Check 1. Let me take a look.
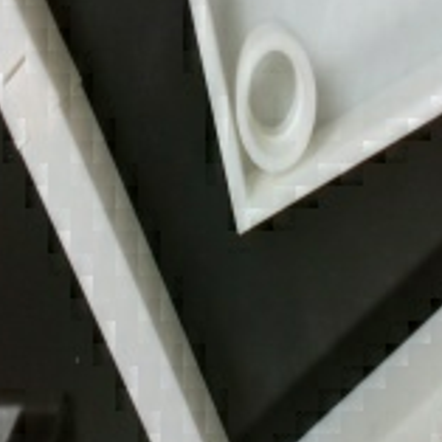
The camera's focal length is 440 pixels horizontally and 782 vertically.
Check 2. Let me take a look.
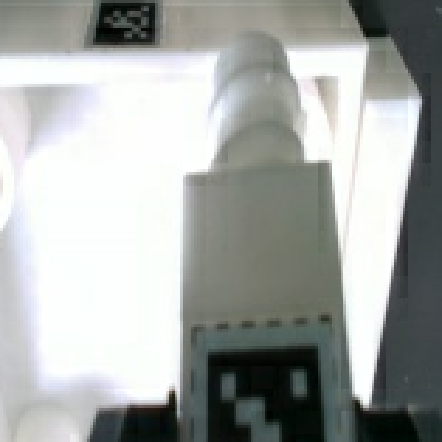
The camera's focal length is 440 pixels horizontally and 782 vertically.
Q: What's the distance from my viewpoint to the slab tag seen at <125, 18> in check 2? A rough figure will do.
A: The slab tag seen at <125, 18> in check 2 sits about 157 millimeters away.
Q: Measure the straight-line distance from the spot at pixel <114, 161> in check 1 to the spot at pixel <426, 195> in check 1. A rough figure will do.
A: That's roughly 151 millimeters.
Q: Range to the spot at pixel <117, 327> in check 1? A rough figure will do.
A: 201 millimeters or so.
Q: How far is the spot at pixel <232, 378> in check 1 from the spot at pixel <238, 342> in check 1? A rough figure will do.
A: approx 12 millimeters
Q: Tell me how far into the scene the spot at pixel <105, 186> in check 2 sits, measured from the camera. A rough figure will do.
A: That's 191 millimeters.
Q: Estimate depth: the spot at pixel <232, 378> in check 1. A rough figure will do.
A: The depth is 233 millimeters.
